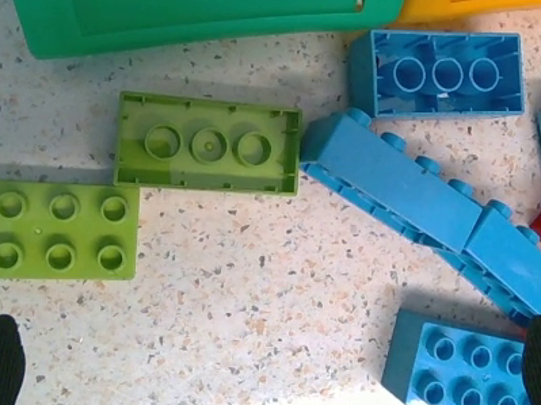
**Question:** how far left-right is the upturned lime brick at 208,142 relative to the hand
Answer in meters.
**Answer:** 0.023 m to the left.

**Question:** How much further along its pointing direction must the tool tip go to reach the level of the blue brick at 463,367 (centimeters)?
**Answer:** 7.4 cm.

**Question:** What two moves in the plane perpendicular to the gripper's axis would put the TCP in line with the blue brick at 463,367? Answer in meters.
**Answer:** 0.072 m to the right; 0.090 m down.

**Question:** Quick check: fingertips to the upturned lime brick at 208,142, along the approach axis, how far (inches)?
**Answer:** 3.9 in.

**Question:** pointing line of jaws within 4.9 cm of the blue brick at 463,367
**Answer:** No.

